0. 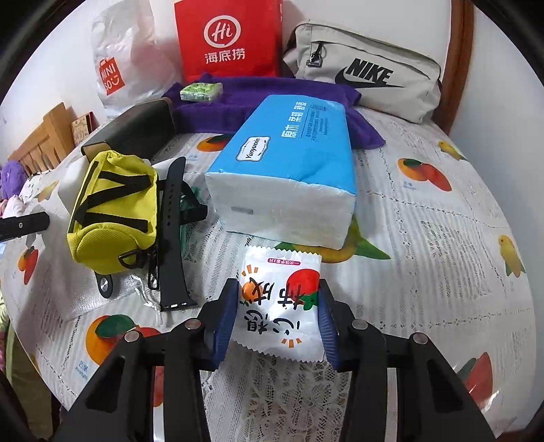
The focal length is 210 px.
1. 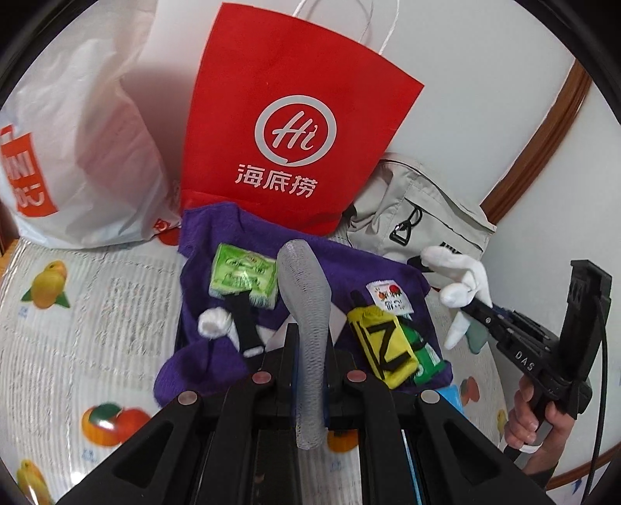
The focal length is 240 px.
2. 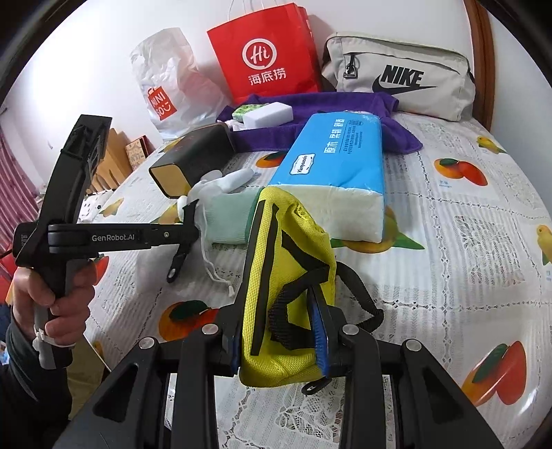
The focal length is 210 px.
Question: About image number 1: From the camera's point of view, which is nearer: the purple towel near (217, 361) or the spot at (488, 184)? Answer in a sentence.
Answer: Of the spot at (488, 184) and the purple towel near (217, 361), the one nearer the lens is the purple towel near (217, 361).

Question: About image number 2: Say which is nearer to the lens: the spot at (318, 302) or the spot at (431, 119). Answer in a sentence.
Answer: The nearer to the camera, of the spot at (318, 302) and the spot at (431, 119), is the spot at (318, 302).

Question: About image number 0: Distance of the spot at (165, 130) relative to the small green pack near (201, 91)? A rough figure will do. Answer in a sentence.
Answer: Measured in 3D, the distance from the small green pack near (201, 91) to the spot at (165, 130) is 0.15 m.

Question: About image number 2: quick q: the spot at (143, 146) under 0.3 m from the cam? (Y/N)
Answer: N

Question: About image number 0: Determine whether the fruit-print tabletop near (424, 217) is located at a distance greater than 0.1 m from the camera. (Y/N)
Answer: Y

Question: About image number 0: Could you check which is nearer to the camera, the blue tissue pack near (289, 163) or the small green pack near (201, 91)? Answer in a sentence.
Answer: Depth-wise, of the blue tissue pack near (289, 163) and the small green pack near (201, 91), the nearer is the blue tissue pack.

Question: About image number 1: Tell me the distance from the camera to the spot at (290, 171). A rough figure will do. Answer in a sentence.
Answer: The scene depth at the spot at (290, 171) is 0.26 m.

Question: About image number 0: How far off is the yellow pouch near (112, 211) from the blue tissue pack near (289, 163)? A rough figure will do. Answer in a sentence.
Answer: The direct distance between the blue tissue pack near (289, 163) and the yellow pouch near (112, 211) works out to 0.12 m.

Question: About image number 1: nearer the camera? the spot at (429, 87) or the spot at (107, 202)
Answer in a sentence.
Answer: Depth-wise, of the spot at (429, 87) and the spot at (107, 202), the nearer is the spot at (107, 202).

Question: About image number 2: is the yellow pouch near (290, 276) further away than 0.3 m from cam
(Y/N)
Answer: N

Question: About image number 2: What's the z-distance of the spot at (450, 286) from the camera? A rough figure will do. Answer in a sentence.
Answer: Looking through the camera, the spot at (450, 286) is about 0.12 m away.

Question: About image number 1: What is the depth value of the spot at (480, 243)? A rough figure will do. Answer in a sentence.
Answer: The range from the camera to the spot at (480, 243) is 0.40 m.

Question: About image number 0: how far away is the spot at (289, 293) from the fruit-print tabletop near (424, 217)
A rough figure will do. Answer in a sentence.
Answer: Between the fruit-print tabletop near (424, 217) and the spot at (289, 293), the distance is 0.15 m.

